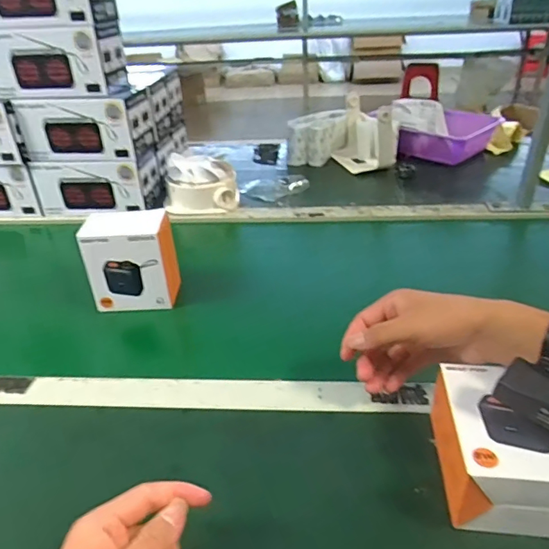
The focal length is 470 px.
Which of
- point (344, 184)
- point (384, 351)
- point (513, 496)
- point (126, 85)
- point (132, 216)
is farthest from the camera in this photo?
point (344, 184)

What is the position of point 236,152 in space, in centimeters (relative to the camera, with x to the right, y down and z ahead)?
(-9.0, -28.8, 111.8)

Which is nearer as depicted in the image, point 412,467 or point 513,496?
point 513,496

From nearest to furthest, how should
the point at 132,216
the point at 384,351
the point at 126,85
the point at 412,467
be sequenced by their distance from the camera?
the point at 412,467 < the point at 384,351 < the point at 132,216 < the point at 126,85

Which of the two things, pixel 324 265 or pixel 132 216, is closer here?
pixel 132 216

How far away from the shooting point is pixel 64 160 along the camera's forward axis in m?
0.81

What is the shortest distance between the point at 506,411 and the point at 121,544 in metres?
0.28

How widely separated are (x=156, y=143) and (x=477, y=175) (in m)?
0.69

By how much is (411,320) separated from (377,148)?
25.64 inches

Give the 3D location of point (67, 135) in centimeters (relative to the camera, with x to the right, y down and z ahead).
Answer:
(-34.2, -23.1, 78.5)

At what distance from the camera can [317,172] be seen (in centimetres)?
103.9

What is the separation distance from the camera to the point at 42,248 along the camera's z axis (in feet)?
2.91

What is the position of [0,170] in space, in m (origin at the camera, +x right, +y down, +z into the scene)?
(-0.471, -0.179, 0.815)

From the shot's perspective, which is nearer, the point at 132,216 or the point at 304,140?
the point at 132,216

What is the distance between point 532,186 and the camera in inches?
30.34

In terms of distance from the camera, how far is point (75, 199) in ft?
2.76

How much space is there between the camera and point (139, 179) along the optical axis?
2.682 feet

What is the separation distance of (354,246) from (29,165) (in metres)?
0.63

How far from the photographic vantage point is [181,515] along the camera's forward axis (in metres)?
0.31

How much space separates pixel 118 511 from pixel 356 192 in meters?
0.78

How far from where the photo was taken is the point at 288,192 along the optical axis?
0.90m

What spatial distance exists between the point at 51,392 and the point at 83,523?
0.762 feet

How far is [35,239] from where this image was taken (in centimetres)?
88.5
